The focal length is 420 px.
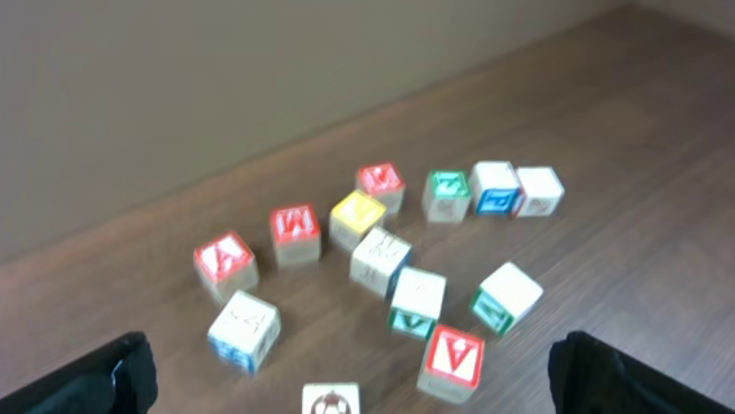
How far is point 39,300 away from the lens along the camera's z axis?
275 mm

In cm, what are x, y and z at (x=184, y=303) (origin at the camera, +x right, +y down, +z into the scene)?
(-12.4, 6.5, 28.2)

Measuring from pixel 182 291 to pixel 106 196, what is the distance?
0.100 m

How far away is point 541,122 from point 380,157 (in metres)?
0.186

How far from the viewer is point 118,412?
0.082 metres

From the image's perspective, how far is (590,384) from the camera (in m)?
0.086

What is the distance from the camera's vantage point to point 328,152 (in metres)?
0.393

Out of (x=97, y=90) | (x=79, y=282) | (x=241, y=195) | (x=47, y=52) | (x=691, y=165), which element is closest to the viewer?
(x=47, y=52)

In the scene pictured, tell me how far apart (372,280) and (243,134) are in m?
0.174

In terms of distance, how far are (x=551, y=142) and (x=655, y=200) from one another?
10.6 cm

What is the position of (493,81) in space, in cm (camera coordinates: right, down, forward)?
(14.8, -14.9, 49.9)

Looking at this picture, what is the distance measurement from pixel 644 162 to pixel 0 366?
0.541m

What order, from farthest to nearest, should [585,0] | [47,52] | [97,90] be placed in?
[585,0]
[97,90]
[47,52]

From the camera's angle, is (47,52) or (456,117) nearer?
(47,52)

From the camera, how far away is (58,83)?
0.249 metres

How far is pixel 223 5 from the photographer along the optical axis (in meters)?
0.282

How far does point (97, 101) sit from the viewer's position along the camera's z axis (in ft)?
0.885

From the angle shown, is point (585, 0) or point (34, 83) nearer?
point (34, 83)

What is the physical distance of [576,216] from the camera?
1.187 feet

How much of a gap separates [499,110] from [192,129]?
313 mm

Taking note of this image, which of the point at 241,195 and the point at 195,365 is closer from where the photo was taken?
the point at 195,365

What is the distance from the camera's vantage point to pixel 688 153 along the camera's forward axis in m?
0.432

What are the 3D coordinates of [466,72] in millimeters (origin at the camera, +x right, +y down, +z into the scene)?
(118, -163, 508)
